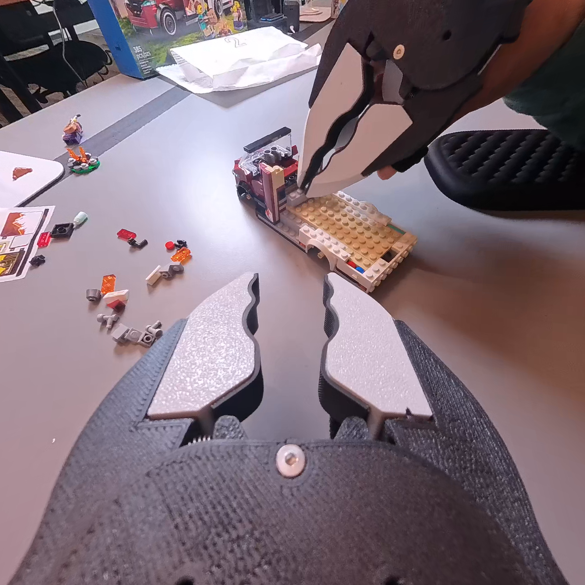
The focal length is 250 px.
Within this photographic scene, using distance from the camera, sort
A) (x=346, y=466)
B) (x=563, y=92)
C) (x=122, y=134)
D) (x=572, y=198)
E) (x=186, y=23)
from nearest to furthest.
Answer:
1. (x=346, y=466)
2. (x=563, y=92)
3. (x=572, y=198)
4. (x=122, y=134)
5. (x=186, y=23)

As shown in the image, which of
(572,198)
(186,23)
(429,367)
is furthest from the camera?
(186,23)

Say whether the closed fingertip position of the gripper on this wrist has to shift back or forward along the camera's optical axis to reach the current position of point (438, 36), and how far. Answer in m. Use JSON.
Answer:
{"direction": "back", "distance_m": 0.019}

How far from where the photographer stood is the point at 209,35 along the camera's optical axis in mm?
486

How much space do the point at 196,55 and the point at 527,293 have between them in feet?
1.910

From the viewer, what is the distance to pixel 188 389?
2.67 inches

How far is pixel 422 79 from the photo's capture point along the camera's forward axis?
0.134 m

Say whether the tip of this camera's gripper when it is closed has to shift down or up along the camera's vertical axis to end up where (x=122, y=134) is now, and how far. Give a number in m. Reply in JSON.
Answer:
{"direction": "up", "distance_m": 0.213}

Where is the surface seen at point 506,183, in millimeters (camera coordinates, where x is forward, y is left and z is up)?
(238, -208, 106)

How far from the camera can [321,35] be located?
0.721 meters

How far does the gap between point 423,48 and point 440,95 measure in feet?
0.081

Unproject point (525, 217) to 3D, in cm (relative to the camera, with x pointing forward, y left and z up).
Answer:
(24.0, -22.8, 7.3)

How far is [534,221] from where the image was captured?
0.778 feet

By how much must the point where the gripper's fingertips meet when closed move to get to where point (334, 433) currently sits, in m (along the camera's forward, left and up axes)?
(0.000, -0.025, -0.092)

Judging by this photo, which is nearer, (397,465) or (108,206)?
(397,465)

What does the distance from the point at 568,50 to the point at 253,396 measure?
0.269 m

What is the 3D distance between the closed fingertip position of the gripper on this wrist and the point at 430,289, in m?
0.124

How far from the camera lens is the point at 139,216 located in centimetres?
25.1

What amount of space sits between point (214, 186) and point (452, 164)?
260mm

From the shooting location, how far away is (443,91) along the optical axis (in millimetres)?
135

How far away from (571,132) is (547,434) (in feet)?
0.829

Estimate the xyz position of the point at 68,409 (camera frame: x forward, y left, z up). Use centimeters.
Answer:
(15.4, 14.0, -7.3)

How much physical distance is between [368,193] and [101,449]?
28.4 cm

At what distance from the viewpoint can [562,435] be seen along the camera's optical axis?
142 millimetres

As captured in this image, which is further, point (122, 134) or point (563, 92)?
point (122, 134)

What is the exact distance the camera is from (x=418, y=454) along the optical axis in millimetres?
55

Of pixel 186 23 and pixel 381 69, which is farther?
pixel 186 23
